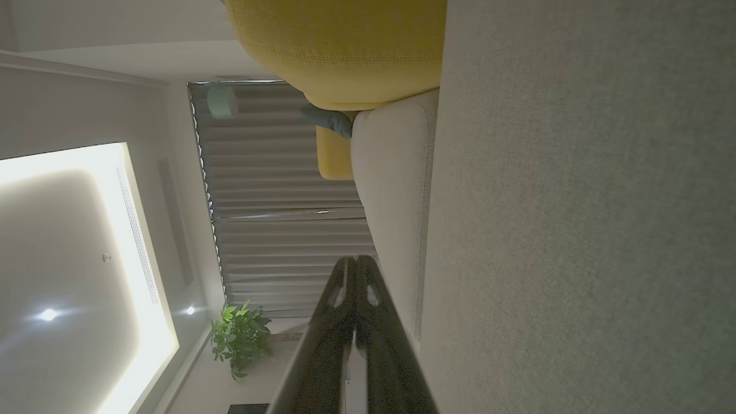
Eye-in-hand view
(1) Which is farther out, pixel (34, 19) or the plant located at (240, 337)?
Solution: The plant located at (240, 337)
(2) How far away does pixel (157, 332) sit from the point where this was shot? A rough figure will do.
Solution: 3.2 m
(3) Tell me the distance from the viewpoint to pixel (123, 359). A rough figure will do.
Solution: 2.6 m
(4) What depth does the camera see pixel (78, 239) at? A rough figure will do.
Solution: 2.2 m
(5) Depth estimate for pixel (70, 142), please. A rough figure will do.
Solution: 2.2 m
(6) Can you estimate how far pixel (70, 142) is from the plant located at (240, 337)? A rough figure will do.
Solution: 2.3 m
